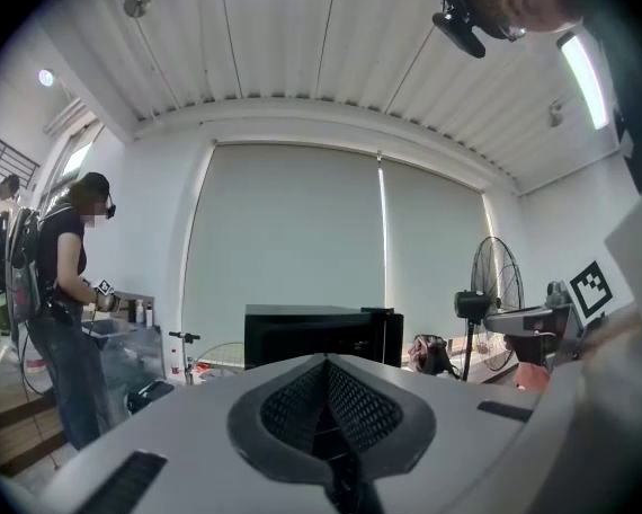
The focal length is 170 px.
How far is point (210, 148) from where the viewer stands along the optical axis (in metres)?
1.46

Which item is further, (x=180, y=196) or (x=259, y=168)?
(x=259, y=168)

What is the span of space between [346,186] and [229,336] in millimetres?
1698

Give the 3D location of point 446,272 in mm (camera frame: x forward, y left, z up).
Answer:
(1569, -1344, -147)

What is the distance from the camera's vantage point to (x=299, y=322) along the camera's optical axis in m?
0.37

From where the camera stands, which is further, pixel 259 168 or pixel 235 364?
pixel 259 168

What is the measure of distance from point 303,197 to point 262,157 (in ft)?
2.06

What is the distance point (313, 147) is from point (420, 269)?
1.66 meters

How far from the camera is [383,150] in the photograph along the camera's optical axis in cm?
165.6

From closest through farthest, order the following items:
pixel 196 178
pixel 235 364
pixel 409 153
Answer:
pixel 235 364
pixel 196 178
pixel 409 153

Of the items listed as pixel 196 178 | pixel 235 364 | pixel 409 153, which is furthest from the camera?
pixel 409 153

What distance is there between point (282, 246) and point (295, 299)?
17.72 inches

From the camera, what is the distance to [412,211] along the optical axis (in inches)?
64.45

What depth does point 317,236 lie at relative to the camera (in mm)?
1449

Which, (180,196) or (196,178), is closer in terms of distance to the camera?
(180,196)

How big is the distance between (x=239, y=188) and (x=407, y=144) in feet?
5.90

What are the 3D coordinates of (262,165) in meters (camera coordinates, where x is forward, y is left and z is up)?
(1.523, 0.564, 0.901)

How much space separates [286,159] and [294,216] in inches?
25.26

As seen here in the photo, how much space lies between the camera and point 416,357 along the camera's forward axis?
1.26 meters

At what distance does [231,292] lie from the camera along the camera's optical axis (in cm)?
127.5

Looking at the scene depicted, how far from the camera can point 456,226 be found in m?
1.70

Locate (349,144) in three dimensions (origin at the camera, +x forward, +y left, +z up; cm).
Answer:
(162.0, -29.7, 118.8)

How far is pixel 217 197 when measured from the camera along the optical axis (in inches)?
55.45
